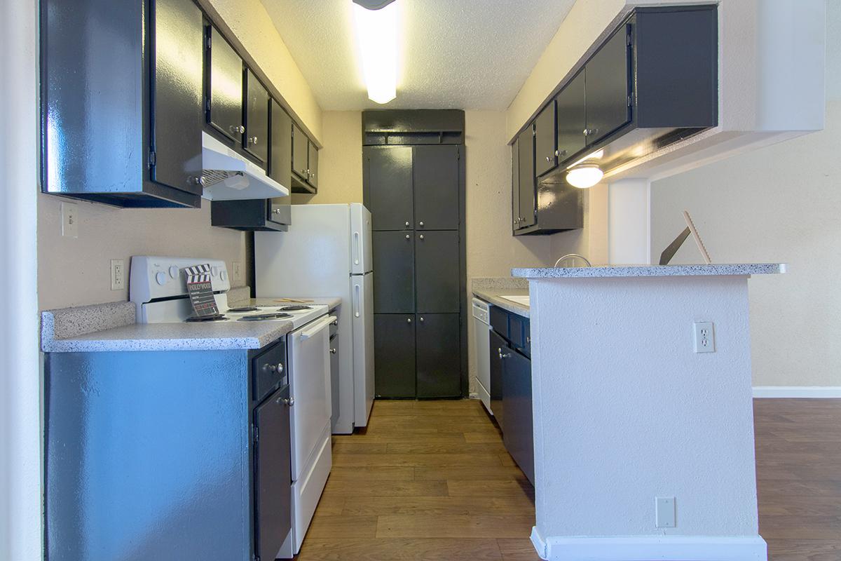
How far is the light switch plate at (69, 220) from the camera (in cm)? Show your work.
Opposite edges: (69, 202), (69, 237)
Physical size ≈ 11.2 cm
Size in pixels = 237 - 202 = 35 px
Focal length ≈ 430 px
Depth = focal length · physical size / size in pixels = 430 · 11.2 / 35 = 137.6 cm
